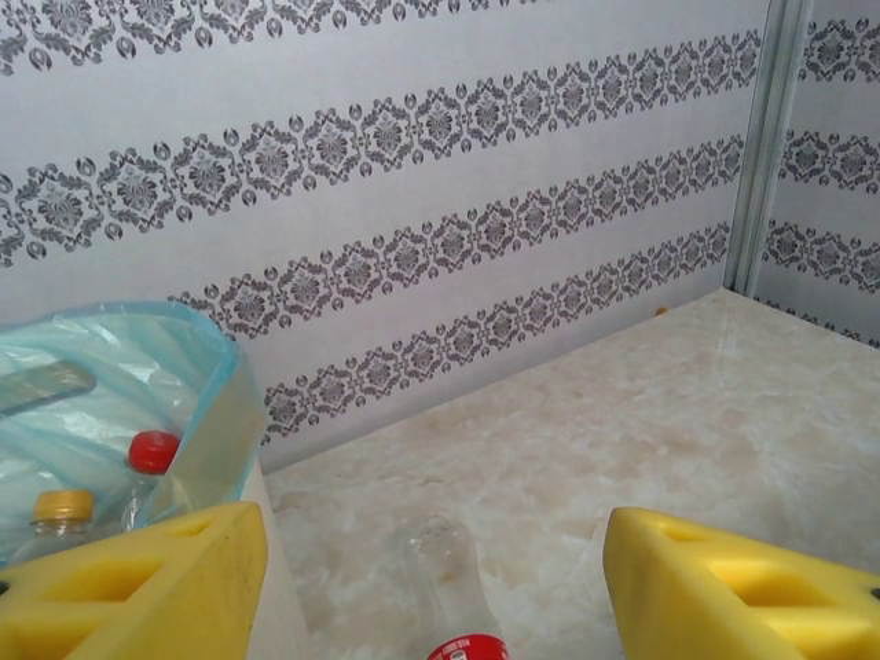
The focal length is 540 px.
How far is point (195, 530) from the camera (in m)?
0.080
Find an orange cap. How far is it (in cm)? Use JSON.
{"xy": [57, 505], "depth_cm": 31.7}
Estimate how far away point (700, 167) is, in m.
0.770
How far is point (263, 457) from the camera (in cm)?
62.7
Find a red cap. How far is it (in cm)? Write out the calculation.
Pixel: (151, 453)
Opposite edges: (145, 471), (159, 431)
Size in the image = √((159 - 145)² + (471 - 431)²) = 42 px
True size ≈ 2.7 cm
Distance from the camera = focal length × true size / size in the image = 540 × 2.7 / 42 = 34.7 cm
